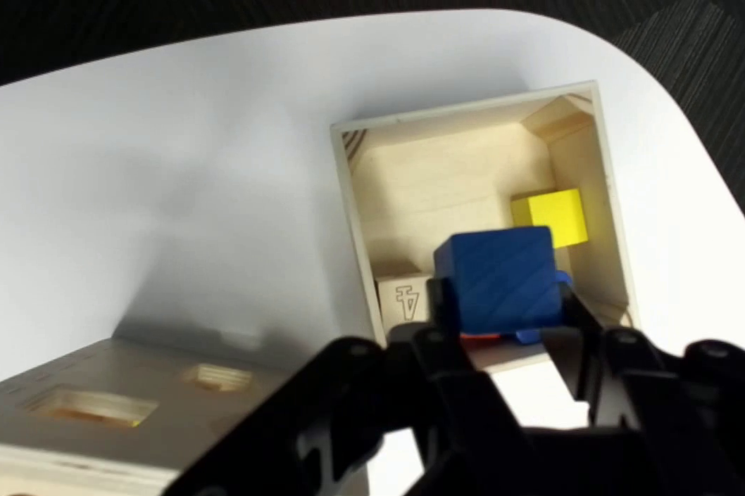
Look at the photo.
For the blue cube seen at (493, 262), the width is 3.1 cm.
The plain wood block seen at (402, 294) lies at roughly 27.2 cm from the camera.
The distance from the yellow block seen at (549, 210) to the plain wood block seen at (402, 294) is 9.4 cm.
